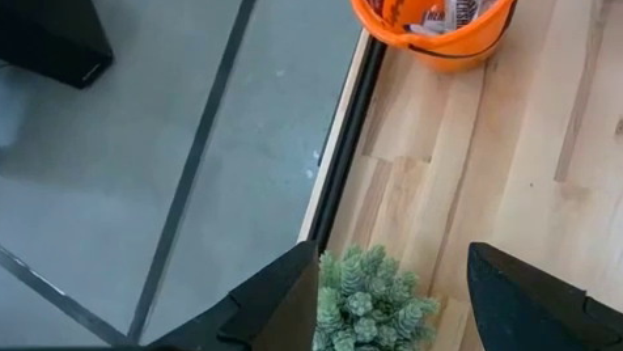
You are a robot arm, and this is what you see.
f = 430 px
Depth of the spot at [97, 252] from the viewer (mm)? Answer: 2038 millimeters
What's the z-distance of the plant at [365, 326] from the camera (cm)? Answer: 34.8 centimeters
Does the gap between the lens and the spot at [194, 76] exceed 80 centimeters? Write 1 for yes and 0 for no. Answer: 1
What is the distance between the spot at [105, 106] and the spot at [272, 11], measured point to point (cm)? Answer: 100.5 centimeters
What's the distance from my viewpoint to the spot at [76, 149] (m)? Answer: 2.253 meters
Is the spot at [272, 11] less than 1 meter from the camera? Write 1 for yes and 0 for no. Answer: 0
